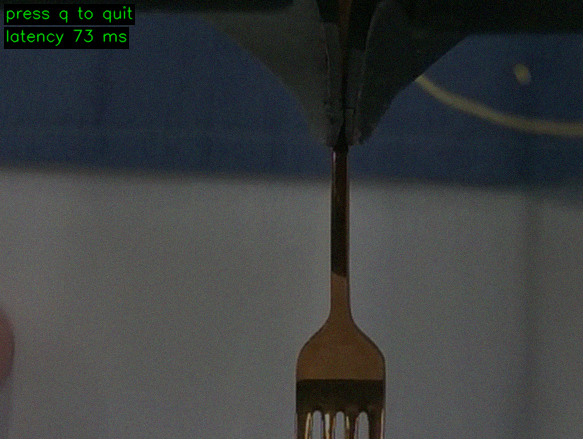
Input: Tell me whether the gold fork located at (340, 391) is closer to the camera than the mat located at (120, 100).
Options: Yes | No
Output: Yes
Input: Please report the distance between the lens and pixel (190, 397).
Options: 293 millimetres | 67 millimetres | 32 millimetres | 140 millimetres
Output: 293 millimetres
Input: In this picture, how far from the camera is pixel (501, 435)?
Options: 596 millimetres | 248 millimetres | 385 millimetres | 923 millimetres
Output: 248 millimetres
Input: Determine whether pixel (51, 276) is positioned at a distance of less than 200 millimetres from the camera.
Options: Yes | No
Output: No
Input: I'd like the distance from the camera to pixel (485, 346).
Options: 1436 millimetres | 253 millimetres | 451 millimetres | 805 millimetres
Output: 253 millimetres
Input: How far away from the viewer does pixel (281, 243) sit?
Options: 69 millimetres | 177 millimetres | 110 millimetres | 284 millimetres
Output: 284 millimetres
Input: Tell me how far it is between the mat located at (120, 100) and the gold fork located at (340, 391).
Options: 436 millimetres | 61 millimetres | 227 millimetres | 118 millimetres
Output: 227 millimetres
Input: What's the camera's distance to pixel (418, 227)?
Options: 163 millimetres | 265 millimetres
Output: 265 millimetres
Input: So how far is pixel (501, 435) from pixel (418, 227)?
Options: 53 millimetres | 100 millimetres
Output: 100 millimetres
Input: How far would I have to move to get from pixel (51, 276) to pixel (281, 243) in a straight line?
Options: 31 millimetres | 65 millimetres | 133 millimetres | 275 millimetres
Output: 133 millimetres
